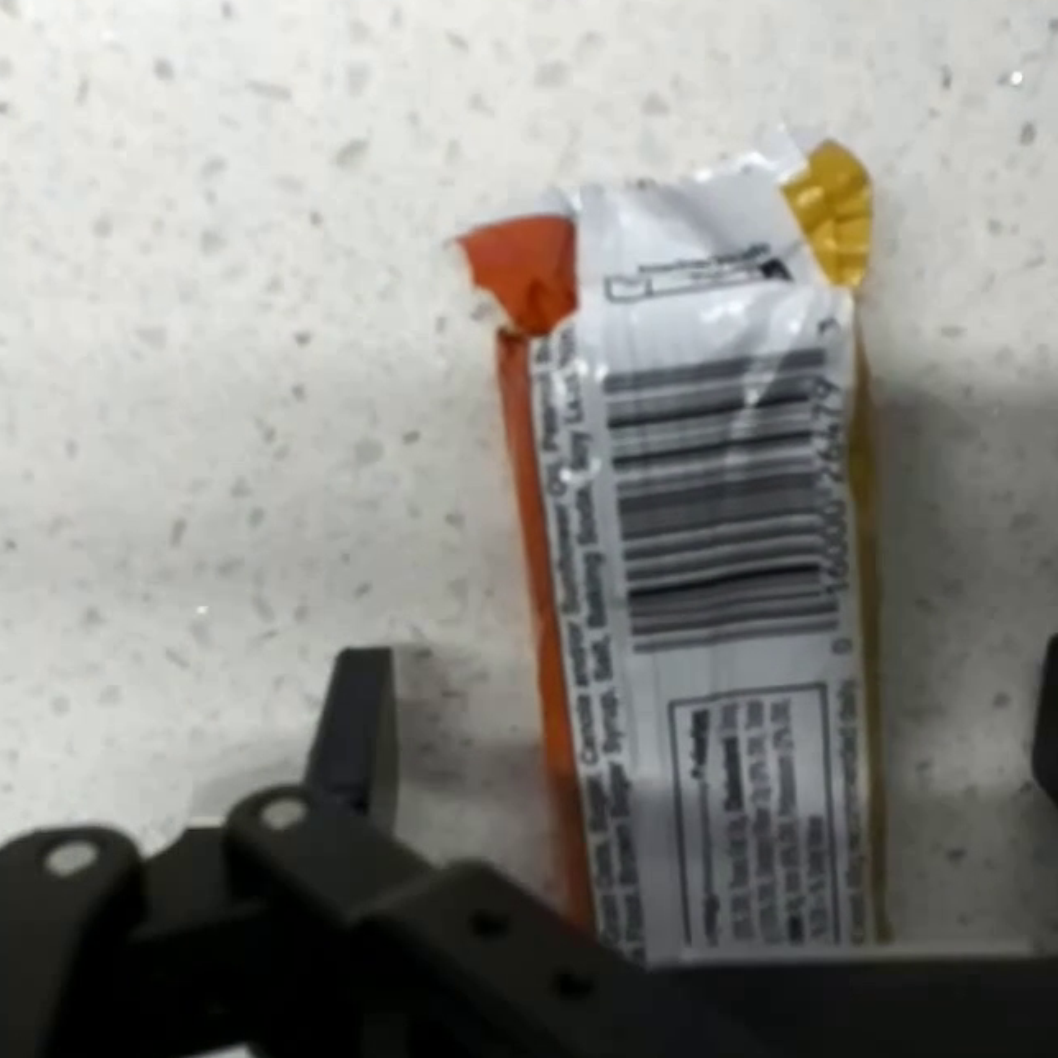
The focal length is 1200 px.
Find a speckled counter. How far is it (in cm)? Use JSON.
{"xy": [137, 434], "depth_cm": 15.8}
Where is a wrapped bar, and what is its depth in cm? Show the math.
Pixel: (720, 602)
Edge pixels: (526, 565), (864, 546)
Apparent span = √((864 - 526)² + (565 - 546)²) = 339 px
Actual span ≈ 3.7 cm
Depth = focal length × actual span / apparent span = 1200 × 3.7 / 339 = 13.1 cm
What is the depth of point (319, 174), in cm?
14.8
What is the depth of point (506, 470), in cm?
15.7
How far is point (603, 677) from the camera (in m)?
0.137
